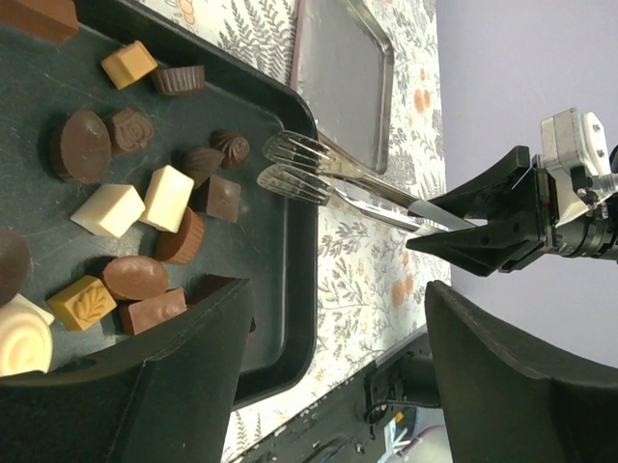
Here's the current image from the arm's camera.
How far back from the lens is the surface at [225, 191]? Report lengths in centimeters.
=> About 28.9 cm.
Tell me the distance from the viewpoint to the surface at [1, 47]. Report lengths in centimeters.
=> Maybe 20.6 cm.
What depth would a depth sensor at the camera report for the surface at [175, 265]? Report lengths in centimeters.
=> Estimated at 27.6 cm.
Depth of the surface at [100, 128] from the viewer? Report lengths in centimeters.
=> 22.5 cm.
Which one's further back, the surface at [46, 67] or the surface at [490, 136]?
=> The surface at [490, 136], it's more distant.
